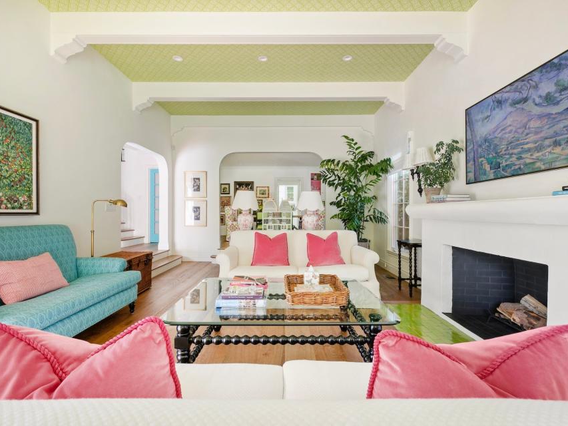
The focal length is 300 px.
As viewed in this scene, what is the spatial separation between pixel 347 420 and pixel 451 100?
3618 millimetres

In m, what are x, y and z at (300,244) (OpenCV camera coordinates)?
(0.21, 0.39, 3.80)

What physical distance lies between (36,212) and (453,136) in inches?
166

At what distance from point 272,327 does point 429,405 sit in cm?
239

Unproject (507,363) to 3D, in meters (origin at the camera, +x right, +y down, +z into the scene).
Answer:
(0.46, 0.31, 0.62)

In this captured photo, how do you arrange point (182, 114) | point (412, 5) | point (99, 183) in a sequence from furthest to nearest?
point (182, 114), point (99, 183), point (412, 5)

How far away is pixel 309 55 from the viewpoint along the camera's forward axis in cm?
387

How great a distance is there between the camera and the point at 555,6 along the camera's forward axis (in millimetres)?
1987

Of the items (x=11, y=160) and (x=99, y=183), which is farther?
(x=99, y=183)

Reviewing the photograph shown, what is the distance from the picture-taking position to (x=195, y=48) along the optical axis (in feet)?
12.2

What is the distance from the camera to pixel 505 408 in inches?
17.2

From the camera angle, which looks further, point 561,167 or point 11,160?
point 11,160

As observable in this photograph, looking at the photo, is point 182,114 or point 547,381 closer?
point 547,381

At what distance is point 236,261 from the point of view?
3.58 m

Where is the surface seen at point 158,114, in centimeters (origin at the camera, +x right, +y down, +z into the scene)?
(-237, -186, 575)

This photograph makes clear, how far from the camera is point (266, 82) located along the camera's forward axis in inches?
187

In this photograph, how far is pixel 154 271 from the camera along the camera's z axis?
4969 mm

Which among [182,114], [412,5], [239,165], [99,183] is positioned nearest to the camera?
[412,5]

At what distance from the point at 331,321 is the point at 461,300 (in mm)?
1849

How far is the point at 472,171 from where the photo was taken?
284 centimetres

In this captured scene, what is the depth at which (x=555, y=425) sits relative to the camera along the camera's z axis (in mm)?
404

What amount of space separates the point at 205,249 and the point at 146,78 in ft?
11.2

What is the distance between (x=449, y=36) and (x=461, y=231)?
192cm
